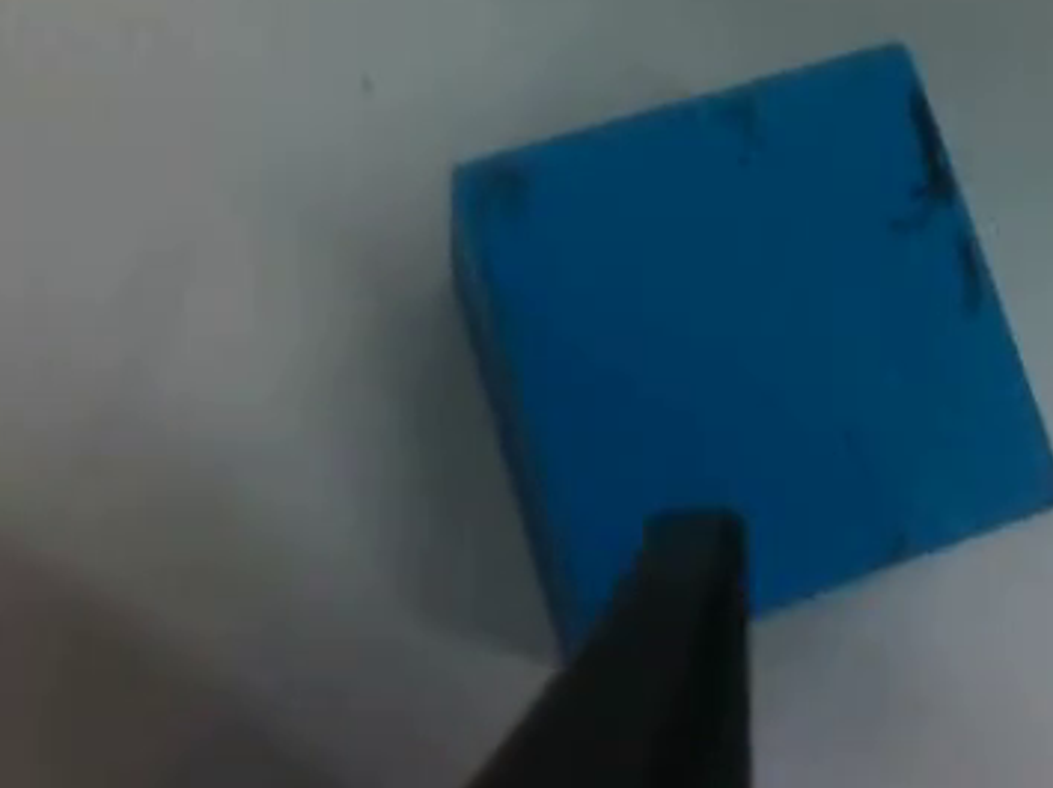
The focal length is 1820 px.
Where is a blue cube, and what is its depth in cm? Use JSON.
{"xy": [730, 292], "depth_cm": 16.8}
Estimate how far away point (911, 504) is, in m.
0.165
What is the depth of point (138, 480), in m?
0.202
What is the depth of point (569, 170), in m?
0.169
